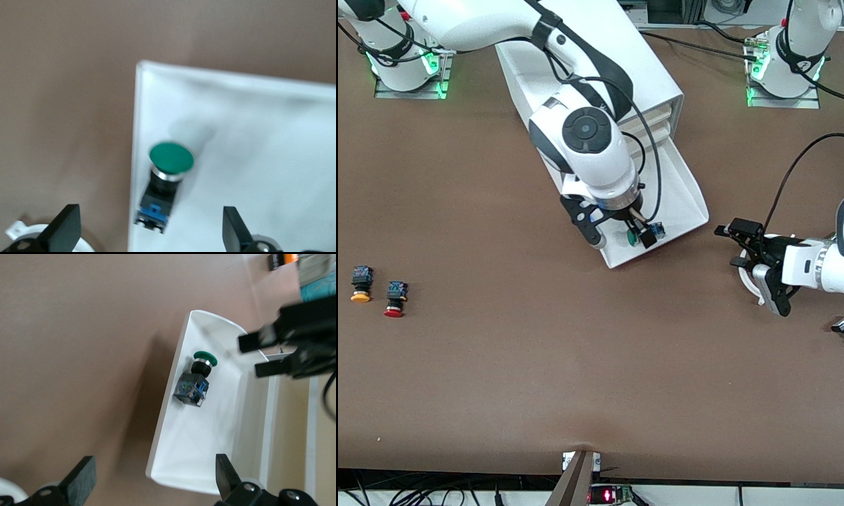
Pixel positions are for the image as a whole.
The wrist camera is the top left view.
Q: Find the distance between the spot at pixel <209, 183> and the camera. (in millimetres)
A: 288 millimetres
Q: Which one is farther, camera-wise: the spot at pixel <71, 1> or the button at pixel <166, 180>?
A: The spot at pixel <71, 1>
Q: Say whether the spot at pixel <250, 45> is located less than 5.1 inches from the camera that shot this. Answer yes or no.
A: No
